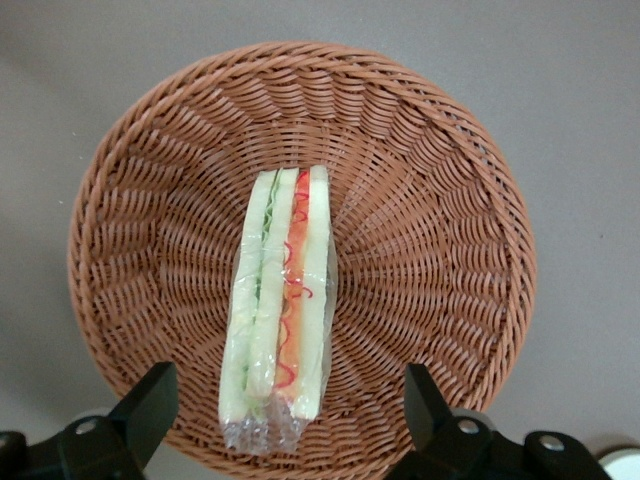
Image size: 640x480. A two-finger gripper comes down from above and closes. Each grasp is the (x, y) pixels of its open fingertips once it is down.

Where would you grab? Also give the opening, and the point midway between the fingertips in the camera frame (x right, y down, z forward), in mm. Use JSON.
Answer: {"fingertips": [[204, 359], [361, 335]], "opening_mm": 85, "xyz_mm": [-22, 53, 202]}

